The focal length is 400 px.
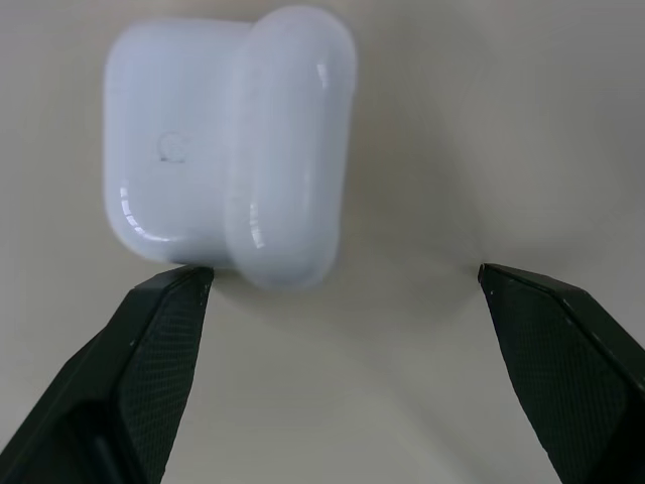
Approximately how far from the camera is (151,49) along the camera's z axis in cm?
7.7

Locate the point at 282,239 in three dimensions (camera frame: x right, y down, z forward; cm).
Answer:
(-0.7, -0.1, 7.5)

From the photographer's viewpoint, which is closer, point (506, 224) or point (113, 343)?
point (113, 343)

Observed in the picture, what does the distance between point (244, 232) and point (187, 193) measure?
0.051 feet

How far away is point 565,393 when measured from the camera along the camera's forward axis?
6.8cm

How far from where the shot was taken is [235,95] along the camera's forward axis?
7.4 centimetres

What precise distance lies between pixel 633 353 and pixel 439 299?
4.8 centimetres

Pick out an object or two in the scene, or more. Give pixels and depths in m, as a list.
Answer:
- white case (232, 141): 0.075 m

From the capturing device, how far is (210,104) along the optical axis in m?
0.076

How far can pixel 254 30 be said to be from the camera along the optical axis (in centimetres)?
7.3

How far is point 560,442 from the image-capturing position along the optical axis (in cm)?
6.9

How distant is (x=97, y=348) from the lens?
6.1cm

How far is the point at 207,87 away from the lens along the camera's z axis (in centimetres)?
7.6

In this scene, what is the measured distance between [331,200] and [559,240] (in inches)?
2.54

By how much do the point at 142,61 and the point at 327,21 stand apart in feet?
0.122

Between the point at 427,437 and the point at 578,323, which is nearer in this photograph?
the point at 578,323

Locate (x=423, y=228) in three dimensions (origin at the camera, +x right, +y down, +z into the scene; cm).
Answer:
(2.6, -0.4, 10.1)

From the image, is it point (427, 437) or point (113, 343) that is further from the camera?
point (427, 437)
